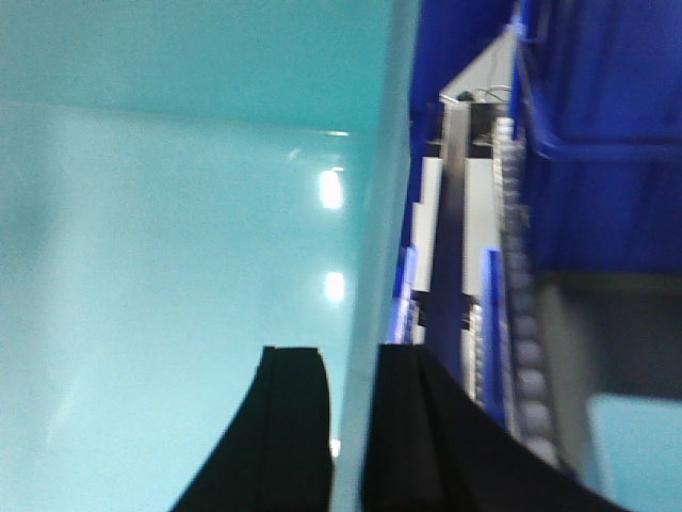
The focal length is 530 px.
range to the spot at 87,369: 0.23 m
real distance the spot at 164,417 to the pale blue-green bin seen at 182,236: 0.08 m
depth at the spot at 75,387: 0.24 m
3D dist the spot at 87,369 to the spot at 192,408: 0.05 m
